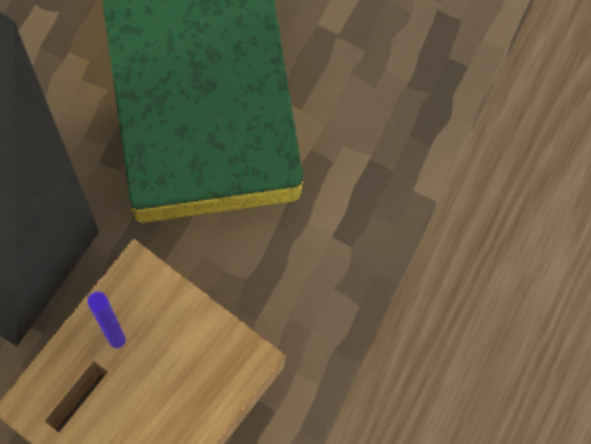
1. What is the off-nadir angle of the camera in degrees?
16
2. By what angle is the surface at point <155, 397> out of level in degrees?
0
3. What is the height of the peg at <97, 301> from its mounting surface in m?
0.067
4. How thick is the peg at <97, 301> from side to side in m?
0.007
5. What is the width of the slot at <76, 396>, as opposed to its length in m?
0.007
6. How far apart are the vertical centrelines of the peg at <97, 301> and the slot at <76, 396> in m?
0.026
